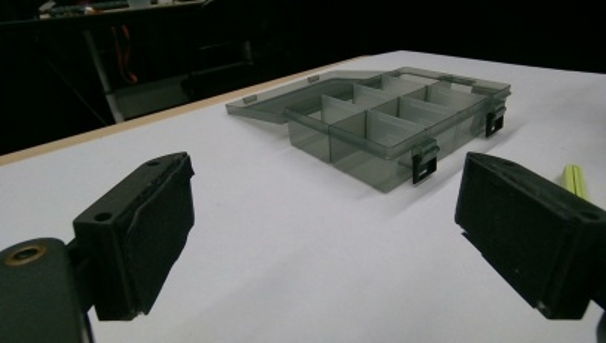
need distance the point at (x=253, y=159) to the point at (x=303, y=76)
[centimeters] Answer in a sentence. Taking depth into account, the point at (x=253, y=159) and the point at (x=303, y=76) are 30.3 cm apart.
Give the depth of the point at (x=303, y=76) relative to the camera. [centimeters] Answer in a sentence. The camera's distance to the point at (x=303, y=76) comes out to 57.1 cm.
Camera-to-point at (x=60, y=192) range in centimeters? Answer in a sentence. The estimated depth of the point at (x=60, y=192) from the camera is 28.4 cm.
